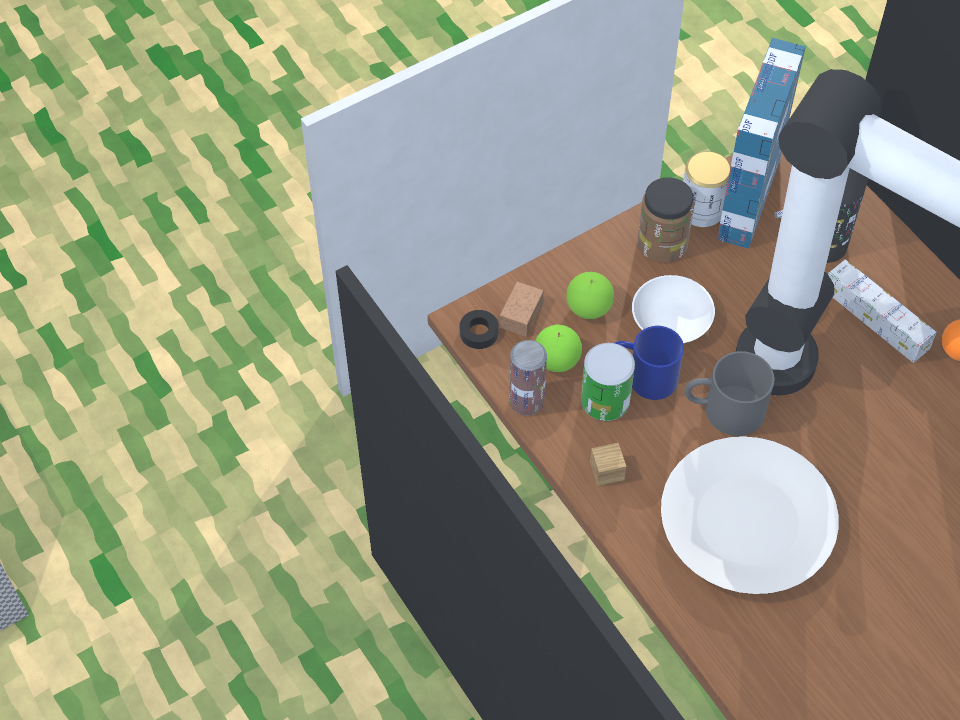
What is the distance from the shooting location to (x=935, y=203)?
2.110m

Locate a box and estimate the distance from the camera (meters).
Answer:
[521,309], 2.608 meters

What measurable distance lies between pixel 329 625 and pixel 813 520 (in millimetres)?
1062

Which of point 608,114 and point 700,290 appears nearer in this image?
point 700,290

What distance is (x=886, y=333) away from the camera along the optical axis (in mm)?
2603

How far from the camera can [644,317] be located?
8.636ft

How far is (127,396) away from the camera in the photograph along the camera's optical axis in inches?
133.89

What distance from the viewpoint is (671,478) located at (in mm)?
2458

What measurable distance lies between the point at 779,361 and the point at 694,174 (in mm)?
340

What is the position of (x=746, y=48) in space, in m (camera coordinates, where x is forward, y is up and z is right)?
(3.911, 0.723, 0.619)

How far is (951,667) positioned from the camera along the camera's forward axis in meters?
2.323

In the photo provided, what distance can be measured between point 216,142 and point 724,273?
149.4 cm

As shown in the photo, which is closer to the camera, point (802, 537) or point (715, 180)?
point (802, 537)

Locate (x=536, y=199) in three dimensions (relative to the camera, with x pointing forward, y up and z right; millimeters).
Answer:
(3259, 311, 109)

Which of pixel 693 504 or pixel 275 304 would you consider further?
pixel 275 304

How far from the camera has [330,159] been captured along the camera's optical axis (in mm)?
2801

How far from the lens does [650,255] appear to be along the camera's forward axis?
2.688 m

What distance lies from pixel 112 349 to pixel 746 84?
1.544m
